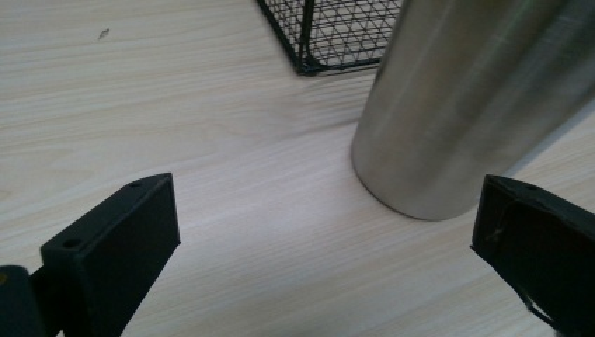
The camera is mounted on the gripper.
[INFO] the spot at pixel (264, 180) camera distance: 188 mm.
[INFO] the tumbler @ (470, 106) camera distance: 117 mm.
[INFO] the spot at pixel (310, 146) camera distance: 205 mm.
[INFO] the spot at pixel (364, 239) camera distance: 172 mm.
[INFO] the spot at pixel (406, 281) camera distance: 160 mm.
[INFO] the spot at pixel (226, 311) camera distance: 146 mm.
